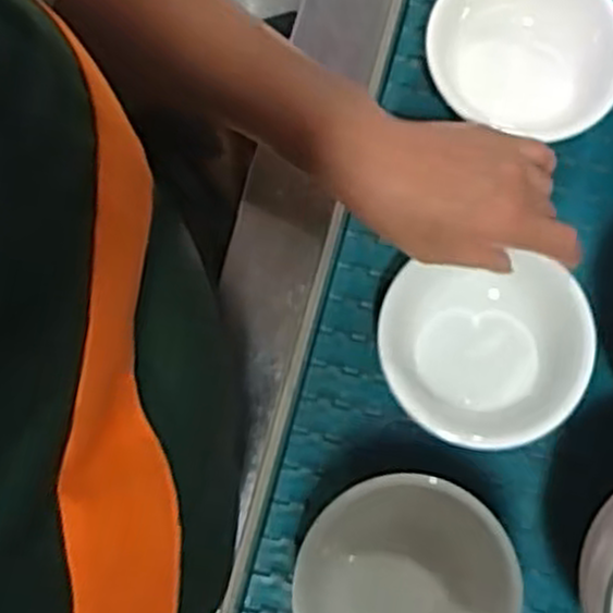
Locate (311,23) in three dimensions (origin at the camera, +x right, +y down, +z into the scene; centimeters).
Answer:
(0.3, -16.0, 47.7)

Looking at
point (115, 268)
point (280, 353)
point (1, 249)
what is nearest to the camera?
point (1, 249)

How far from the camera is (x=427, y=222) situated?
1.298ft

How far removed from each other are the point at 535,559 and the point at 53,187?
0.349 metres

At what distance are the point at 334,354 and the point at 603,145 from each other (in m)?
0.204

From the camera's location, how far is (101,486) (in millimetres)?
274

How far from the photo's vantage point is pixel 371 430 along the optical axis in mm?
489

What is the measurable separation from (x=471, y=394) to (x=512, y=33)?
0.217 metres

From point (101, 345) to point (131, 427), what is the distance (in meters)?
0.033

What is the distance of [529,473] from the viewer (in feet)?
1.583

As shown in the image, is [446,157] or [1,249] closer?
[1,249]

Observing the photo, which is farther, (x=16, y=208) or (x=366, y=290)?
(x=366, y=290)

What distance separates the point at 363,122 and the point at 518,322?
0.166m

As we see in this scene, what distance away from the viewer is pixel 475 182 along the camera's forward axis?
397 mm

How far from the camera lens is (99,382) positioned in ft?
0.893

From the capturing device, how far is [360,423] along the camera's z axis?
0.490 metres

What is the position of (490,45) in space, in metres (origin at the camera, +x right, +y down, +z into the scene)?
(0.111, -0.158, 0.506)

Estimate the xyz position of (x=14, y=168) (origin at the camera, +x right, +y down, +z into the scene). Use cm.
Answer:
(-7.6, -3.6, 22.6)

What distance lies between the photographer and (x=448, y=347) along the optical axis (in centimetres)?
48.1

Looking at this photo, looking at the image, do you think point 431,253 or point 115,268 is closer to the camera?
point 115,268

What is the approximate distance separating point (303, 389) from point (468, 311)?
0.104m

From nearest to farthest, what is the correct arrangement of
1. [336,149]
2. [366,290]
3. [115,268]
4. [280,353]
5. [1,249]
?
[1,249], [115,268], [336,149], [280,353], [366,290]

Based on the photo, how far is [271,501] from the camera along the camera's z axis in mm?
482
